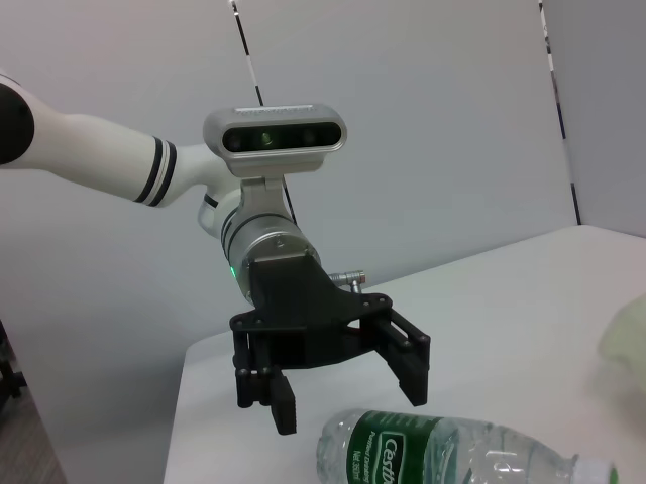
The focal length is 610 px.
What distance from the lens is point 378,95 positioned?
82.7 cm

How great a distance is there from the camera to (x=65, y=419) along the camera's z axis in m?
0.836

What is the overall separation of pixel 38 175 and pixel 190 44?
25.2 cm

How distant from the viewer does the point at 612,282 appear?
0.666 meters

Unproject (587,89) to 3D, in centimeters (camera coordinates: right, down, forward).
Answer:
(32.9, -19.7, 78.7)

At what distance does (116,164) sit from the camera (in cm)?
47.6

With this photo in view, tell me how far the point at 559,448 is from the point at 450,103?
53.8cm

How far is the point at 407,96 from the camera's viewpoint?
0.832 m

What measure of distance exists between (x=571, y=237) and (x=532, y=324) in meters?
0.288

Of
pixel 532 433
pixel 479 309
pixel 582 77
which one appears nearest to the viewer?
pixel 532 433

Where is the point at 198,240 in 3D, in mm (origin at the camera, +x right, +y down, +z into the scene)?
(-179, -4, 833)

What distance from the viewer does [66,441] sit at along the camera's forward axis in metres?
0.841

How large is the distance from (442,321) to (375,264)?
0.215m

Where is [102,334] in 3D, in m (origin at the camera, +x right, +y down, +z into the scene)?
(-0.304, 0.122, 0.824)

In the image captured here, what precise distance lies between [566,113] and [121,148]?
62.1cm

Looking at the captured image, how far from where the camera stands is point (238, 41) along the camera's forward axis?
78.6 cm

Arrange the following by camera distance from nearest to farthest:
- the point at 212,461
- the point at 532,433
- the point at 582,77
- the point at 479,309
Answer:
the point at 532,433 → the point at 212,461 → the point at 479,309 → the point at 582,77

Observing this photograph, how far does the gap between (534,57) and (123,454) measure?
0.785 meters

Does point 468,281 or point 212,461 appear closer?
point 212,461

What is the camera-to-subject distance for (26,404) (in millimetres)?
2688

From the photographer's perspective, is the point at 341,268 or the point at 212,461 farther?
the point at 341,268

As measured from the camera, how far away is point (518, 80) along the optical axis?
0.844m

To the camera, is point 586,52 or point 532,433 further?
point 586,52
